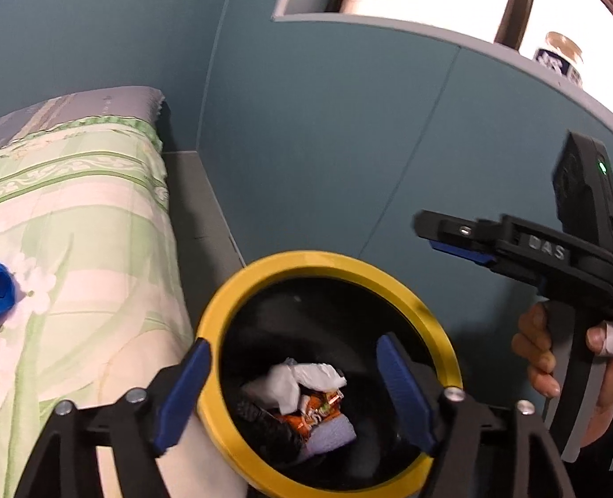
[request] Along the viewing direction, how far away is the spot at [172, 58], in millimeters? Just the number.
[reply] 1113
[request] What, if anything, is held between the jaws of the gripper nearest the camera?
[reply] The gripper's jaws are open and hold nothing.
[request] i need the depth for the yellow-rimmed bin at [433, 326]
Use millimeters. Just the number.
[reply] 285
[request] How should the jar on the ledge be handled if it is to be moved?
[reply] Grip its sides gently and keep it upright.
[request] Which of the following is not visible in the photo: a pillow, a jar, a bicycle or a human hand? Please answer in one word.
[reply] Bicycle
